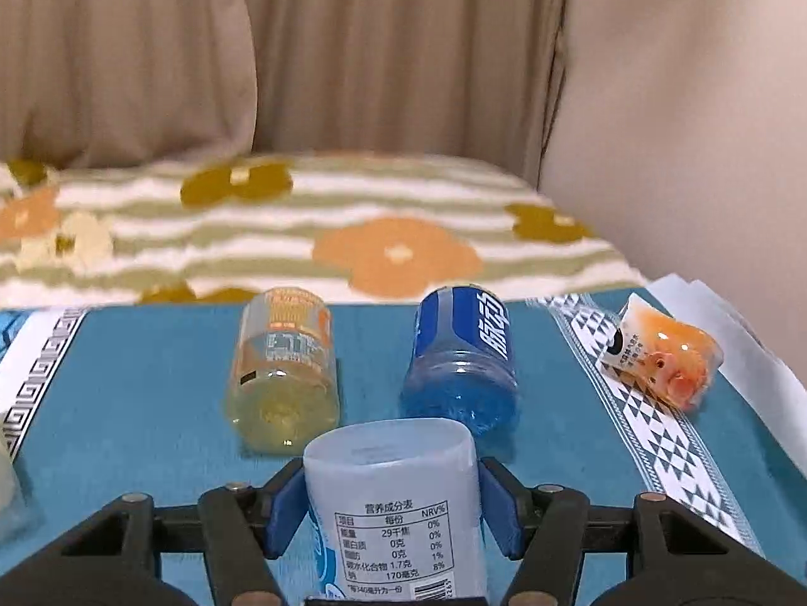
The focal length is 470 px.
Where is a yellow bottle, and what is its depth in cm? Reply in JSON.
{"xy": [283, 381], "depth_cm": 21.7}
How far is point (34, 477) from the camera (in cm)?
20.9
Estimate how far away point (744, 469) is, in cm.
26.0
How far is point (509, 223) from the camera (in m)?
0.924
